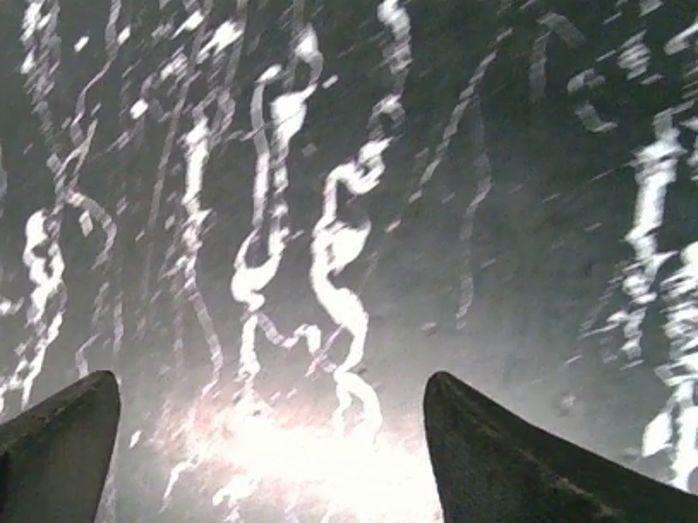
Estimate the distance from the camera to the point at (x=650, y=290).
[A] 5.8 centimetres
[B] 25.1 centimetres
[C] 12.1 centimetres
B
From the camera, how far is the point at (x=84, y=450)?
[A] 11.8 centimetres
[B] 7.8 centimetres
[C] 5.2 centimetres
A
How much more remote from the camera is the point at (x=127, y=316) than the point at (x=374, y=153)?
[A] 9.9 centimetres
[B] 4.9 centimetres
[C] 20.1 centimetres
B
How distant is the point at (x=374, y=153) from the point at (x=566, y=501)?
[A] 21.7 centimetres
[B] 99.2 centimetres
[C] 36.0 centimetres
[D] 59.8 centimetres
A
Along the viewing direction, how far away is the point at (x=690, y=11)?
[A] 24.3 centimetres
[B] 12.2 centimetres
A
